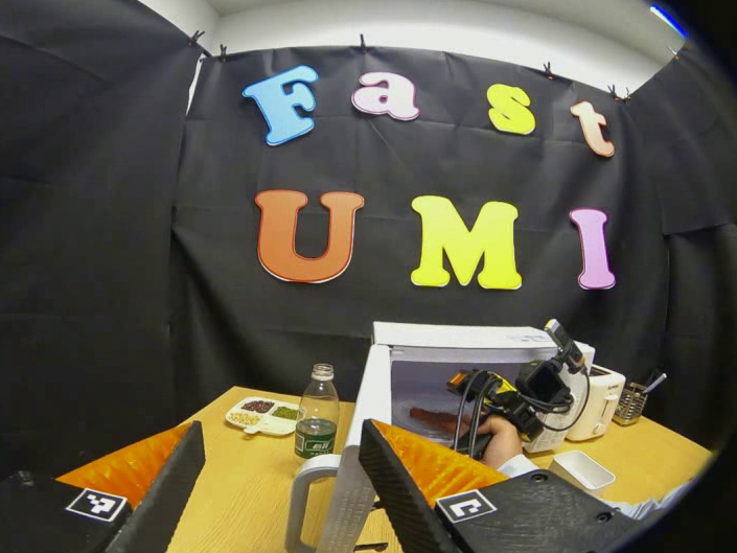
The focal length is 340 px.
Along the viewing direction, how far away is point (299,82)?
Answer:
93.8 centimetres
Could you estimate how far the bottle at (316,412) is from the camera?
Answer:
41.2 centimetres
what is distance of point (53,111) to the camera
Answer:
39.1 centimetres
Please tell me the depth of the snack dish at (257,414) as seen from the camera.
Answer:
58.8 centimetres
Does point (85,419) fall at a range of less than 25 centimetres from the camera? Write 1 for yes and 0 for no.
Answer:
0
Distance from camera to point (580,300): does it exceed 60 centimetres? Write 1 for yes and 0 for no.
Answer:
1
